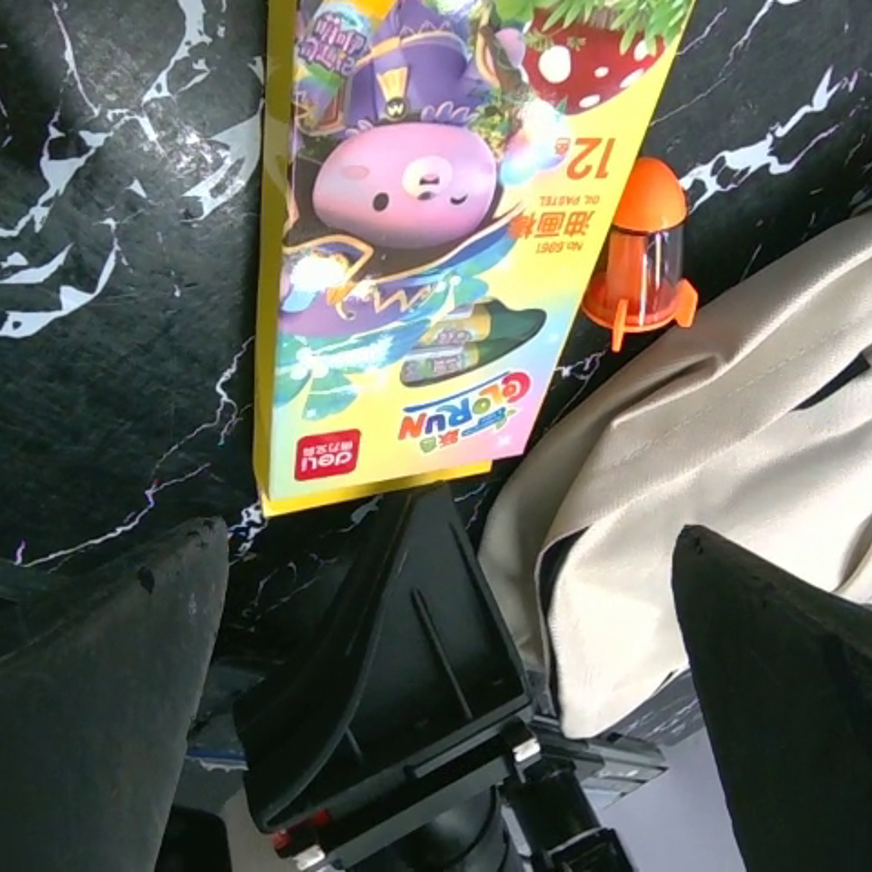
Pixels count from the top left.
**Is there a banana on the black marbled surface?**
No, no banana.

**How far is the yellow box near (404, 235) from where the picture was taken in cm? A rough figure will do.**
18 centimeters.

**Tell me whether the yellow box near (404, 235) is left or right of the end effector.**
Left.

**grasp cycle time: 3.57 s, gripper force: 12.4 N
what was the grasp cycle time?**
3.57 s

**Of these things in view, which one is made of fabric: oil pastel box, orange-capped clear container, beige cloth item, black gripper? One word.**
Cloth

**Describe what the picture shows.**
A yellow cartoon-covered box of oil pastels lies on a black marbled surface beside a small orange and clear plastic object and some beige fabric, with black gripper parts in the foreground.

